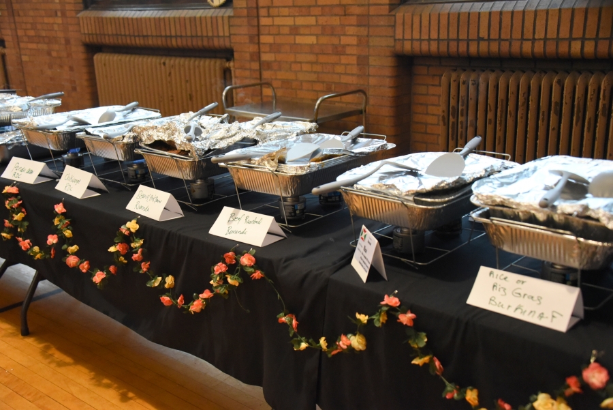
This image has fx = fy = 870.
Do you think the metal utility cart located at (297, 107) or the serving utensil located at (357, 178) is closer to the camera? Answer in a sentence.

Of the metal utility cart located at (297, 107) and the serving utensil located at (357, 178), nearest the camera position is the serving utensil.

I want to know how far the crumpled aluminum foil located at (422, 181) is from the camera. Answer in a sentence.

The crumpled aluminum foil located at (422, 181) appears at a camera distance of 2.16 metres.

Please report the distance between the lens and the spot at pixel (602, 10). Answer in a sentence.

In this image, the depth of the spot at pixel (602, 10) is roughly 3.46 metres.

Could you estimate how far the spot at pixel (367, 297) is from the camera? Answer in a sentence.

From the viewpoint of this photo, the spot at pixel (367, 297) is 2.09 metres away.

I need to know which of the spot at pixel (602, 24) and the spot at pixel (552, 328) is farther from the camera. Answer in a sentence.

Of the spot at pixel (602, 24) and the spot at pixel (552, 328), the more distant from the viewpoint is the spot at pixel (602, 24).

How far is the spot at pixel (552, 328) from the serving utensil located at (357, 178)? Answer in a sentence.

The serving utensil located at (357, 178) lies at a distance from the spot at pixel (552, 328) of about 0.61 metres.

